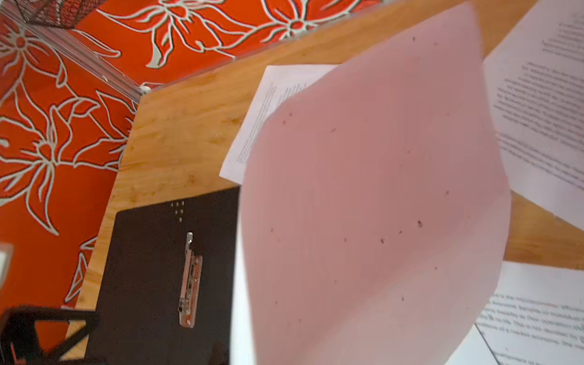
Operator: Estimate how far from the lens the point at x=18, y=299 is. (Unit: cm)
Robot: 57.2 centimeters.
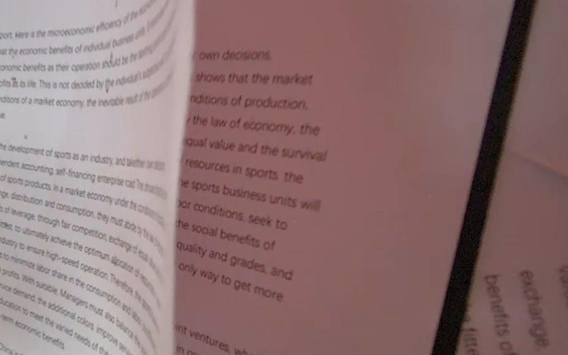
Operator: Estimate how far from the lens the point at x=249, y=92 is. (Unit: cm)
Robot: 13.2 centimeters.
